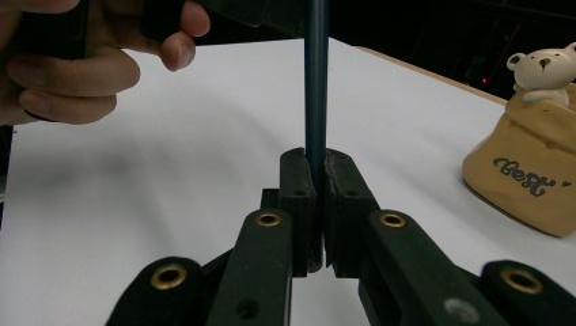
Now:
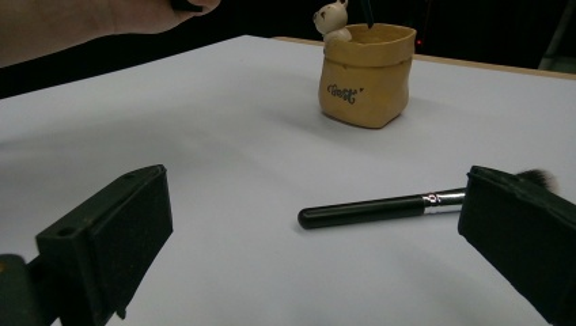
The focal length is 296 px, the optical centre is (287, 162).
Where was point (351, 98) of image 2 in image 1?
[538, 189]
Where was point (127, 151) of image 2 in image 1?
[200, 171]
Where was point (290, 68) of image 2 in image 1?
[394, 96]
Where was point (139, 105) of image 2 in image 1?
[214, 100]
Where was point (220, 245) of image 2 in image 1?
out of view
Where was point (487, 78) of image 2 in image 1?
out of view
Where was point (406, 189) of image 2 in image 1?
out of view
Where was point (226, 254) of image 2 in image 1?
out of view
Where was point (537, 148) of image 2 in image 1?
out of view
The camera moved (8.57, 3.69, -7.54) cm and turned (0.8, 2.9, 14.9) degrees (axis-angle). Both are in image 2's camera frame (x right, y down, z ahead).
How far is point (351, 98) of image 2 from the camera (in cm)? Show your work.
Same point in image 1: (538, 189)
Lens distortion: small
Without the rotation = (538, 189) rotated by (-0.8, -2.9, -14.9) degrees = (512, 131)
Disparity in x = 512 - 351 = 161 px
Pixels from centre = 512 - 287 = 225 px
Depth = (focal length * move right - pixels from centre * move ahead) / disparity = (296 * 8.57 - 225 * (-7.54)) / 161 = (2536.72 - (-1696.5)) / 161 = 4233.22 / 161 = 26.3 cm
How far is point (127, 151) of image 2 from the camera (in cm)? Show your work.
Same point in image 1: (200, 171)
Lens distortion: small
Without the rotation = (200, 171) rotated by (-0.8, -2.9, -14.9) degrees = (189, 200)
Disparity in x = 189 - 127 = 62 px
Pixels from centre = 189 - 287 = -98 px
Depth = (focal length * move right - pixels from centre * move ahead) / disparity = (296 * 8.57 - (-98) * (-7.54)) / 62 = (2536.72 - 738.92) / 62 = 1797.8 / 62 = 29.0 cm
